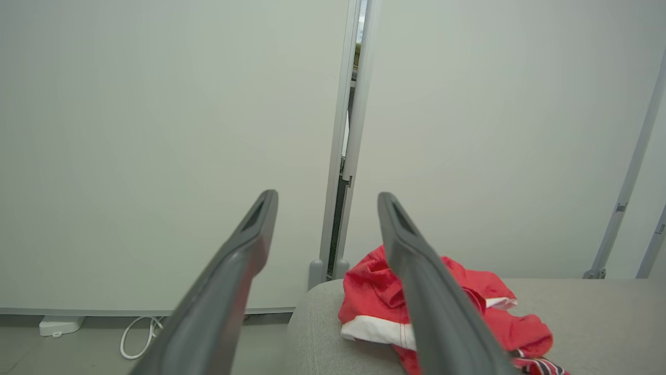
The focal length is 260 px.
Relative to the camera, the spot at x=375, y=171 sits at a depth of 72.3 centimetres.
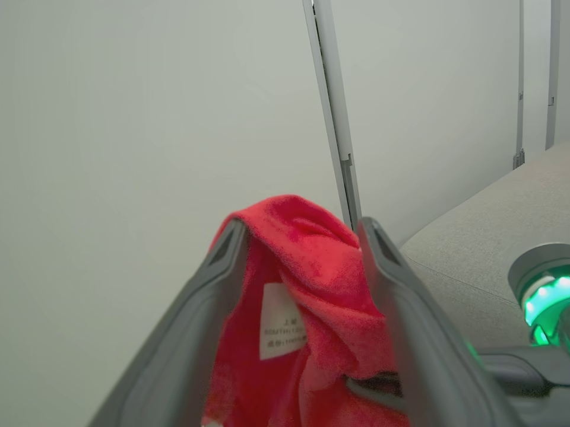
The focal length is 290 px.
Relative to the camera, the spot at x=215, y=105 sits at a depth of 58.2 centimetres.
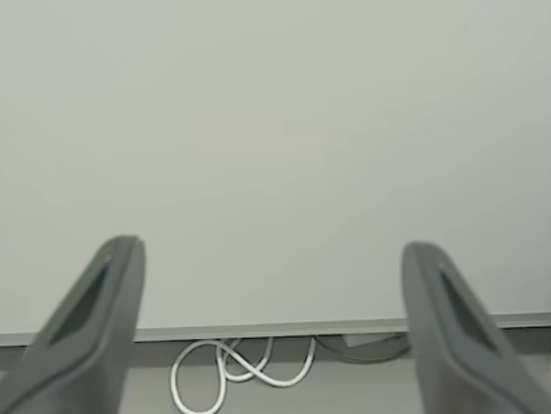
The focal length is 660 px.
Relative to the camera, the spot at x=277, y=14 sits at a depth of 69.2 centimetres.
